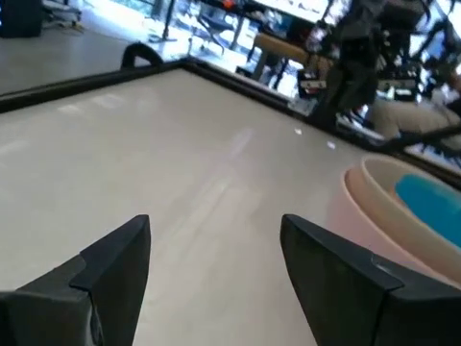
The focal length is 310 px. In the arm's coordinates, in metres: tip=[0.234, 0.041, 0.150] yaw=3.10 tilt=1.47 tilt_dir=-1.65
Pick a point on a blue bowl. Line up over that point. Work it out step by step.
Blue bowl: pixel (458, 217)
Where the gripper would land: below the image
Gap right in the image ≈ 0.277 m
Gap up in the image ≈ 0.166 m
Image right, in the arm's axes = (cos(yaw), sin(yaw)) = (cos(3.10), sin(3.10)) = (-0.999, 0.042)
Image up, in the arm's axes = (-sin(yaw), cos(yaw)) = (-0.042, -0.999)
Move = gap right * image right + gap up * image up = 0.277 * (-0.999, 0.042) + 0.166 * (-0.042, -0.999) = (-0.284, -0.154) m
New position = tip + move = (0.234, 0.041) + (-0.284, -0.154) = (-0.050, -0.113) m
Length of the move = sqrt((-0.284)^2 + (-0.154)^2) = 0.323 m
Lined up to begin with (within 0.02 m)? 0.323 >= 0.02, so no
